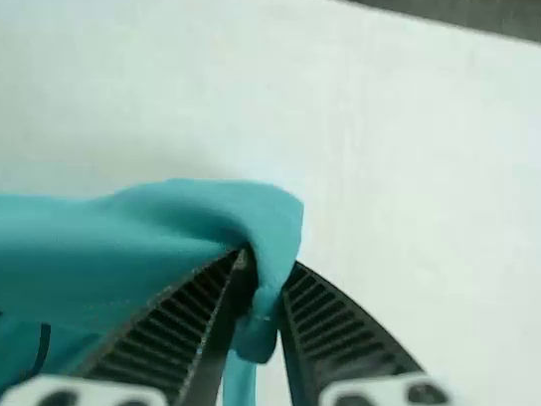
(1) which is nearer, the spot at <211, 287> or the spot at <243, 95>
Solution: Between the spot at <211, 287> and the spot at <243, 95>, the lens is nearest to the spot at <211, 287>.
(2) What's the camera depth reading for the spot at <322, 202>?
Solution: The camera's distance to the spot at <322, 202> comes out to 26.1 centimeters.
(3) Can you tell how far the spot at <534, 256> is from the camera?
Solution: The spot at <534, 256> lies at roughly 26.9 centimeters from the camera.
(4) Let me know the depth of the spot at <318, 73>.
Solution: The depth of the spot at <318, 73> is 28.3 centimeters.
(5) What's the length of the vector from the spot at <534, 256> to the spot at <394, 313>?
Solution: distance from the spot at <534, 256> to the spot at <394, 313> is roughly 9.7 centimeters
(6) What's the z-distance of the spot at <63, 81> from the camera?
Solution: Seen from the camera, the spot at <63, 81> lies at a depth of 25.9 centimeters.
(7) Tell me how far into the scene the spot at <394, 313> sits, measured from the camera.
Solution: The spot at <394, 313> is at a depth of 25.1 centimeters.
